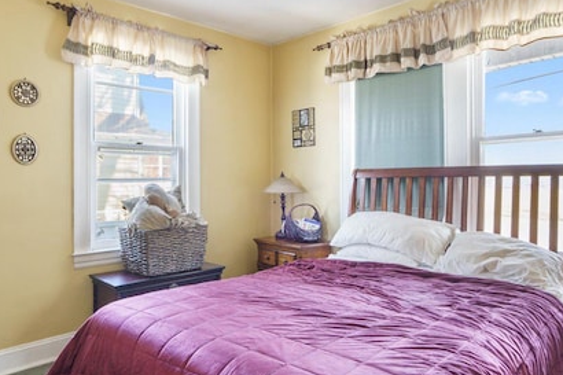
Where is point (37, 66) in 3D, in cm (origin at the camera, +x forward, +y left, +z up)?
(290, 166, 82)

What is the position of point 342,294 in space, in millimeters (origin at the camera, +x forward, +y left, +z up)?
(2029, -291, -513)

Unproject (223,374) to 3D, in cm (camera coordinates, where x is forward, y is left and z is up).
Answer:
(125, 17, -55)

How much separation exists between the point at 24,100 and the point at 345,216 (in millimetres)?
2550

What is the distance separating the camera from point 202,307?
1.78 meters

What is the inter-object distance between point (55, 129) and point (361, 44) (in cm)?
239

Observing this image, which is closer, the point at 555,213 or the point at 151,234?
the point at 555,213

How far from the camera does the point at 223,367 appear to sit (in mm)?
1274

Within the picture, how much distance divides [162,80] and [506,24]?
2.58 m

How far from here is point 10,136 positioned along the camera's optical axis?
109 inches

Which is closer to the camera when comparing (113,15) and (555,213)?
(555,213)

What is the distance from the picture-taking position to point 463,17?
289 cm

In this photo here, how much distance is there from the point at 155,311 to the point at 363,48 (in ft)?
8.61

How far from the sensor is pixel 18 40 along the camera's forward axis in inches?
111

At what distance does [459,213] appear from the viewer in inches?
115

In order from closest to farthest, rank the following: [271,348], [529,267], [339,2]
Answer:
[271,348], [529,267], [339,2]

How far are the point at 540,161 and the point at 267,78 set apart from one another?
2.59 metres

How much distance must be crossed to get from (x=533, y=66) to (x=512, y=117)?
0.33m

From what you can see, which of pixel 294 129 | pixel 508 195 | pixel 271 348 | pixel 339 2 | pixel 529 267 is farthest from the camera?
pixel 294 129

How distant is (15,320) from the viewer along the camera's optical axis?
280 cm

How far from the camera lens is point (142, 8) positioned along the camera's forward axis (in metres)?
3.42

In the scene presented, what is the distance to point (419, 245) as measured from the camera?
2596 mm
